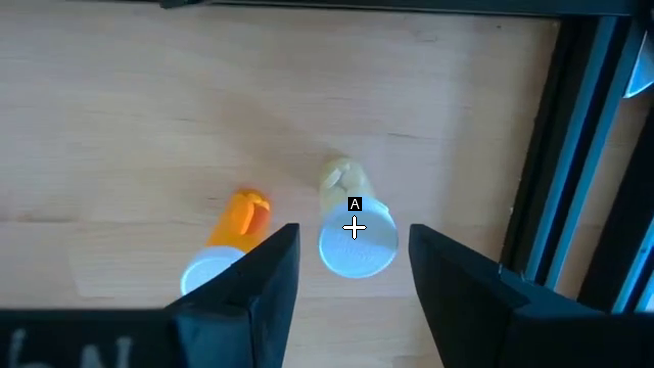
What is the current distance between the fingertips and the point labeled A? 11mm.
